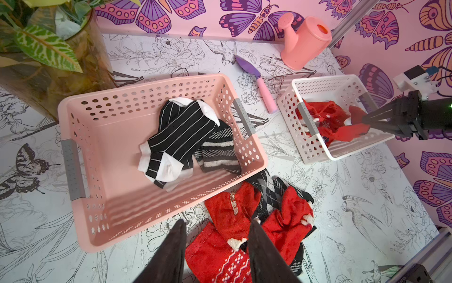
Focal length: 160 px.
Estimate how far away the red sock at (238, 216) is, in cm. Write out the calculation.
Actual size: about 7.9 cm
Edge pixels: (216, 228), (256, 207)
Apparent size = sqrt((256 - 216)^2 + (228 - 207)^2) = 45 px
Distance = focal length * actual size / apparent size = 160 * 7.9 / 45 = 28.1 cm
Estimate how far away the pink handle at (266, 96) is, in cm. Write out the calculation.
Actual size: about 10.5 cm
Edge pixels: (258, 78), (274, 112)
Apparent size = sqrt((274 - 258)^2 + (112 - 78)^2) = 38 px
Distance = focal length * actual size / apparent size = 160 * 10.5 / 38 = 44.2 cm
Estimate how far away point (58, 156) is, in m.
0.277
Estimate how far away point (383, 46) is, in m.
0.565
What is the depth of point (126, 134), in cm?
32.3
